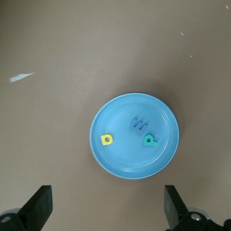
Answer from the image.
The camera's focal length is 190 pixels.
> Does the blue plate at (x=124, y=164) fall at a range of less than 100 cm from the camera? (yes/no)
Yes
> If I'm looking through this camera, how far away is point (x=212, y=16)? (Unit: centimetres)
Approximately 39.8 cm
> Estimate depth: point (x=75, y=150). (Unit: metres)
Approximately 0.450 m
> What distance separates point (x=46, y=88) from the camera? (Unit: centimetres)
Approximately 42.7 cm
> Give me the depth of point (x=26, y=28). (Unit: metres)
Approximately 0.406 m
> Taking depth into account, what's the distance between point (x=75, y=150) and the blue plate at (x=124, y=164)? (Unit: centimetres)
Approximately 12.0 cm
